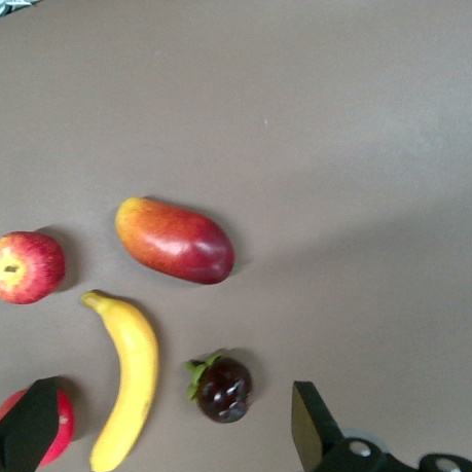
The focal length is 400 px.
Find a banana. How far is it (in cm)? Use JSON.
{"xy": [125, 382], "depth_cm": 39.3}
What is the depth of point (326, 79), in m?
0.388
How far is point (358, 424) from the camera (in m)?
0.417
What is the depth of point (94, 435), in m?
0.439
